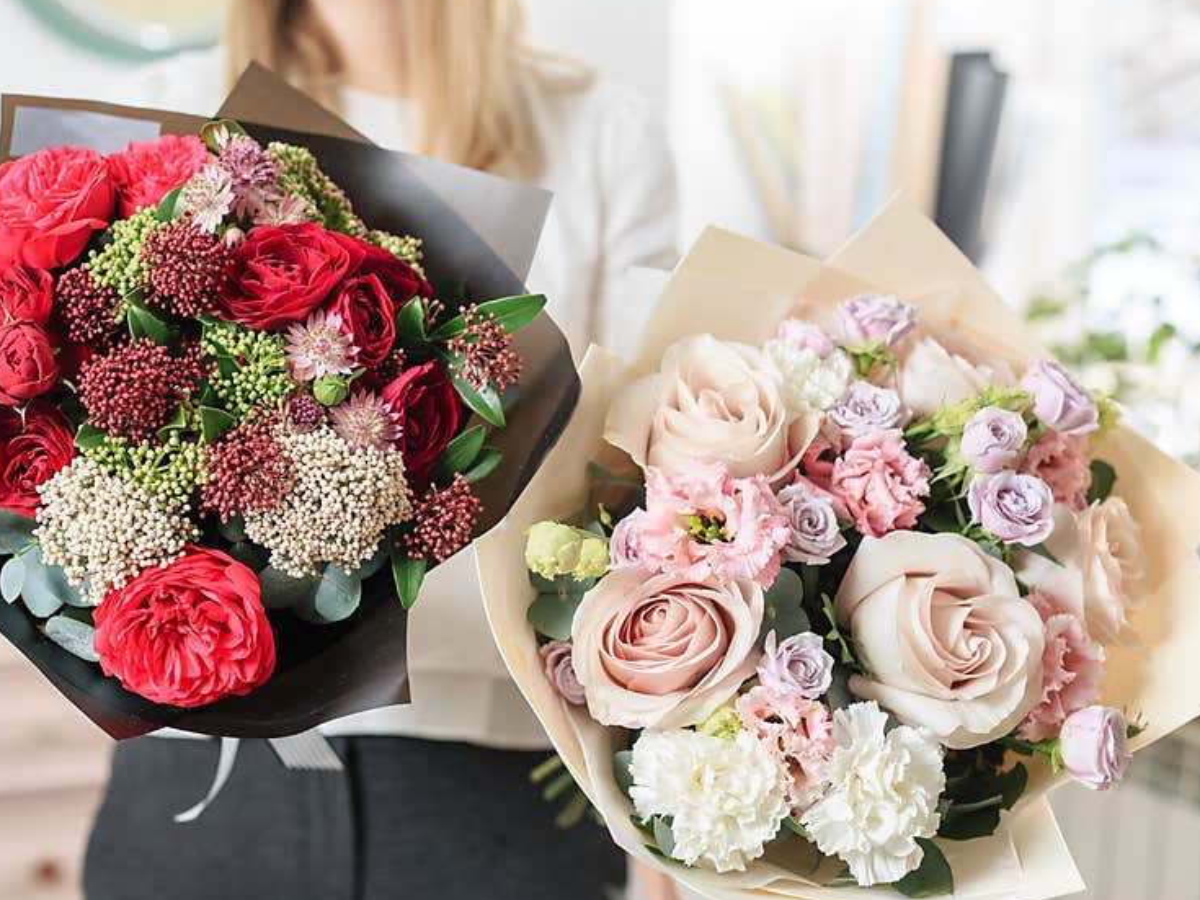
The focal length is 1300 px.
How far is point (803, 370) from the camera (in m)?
0.689
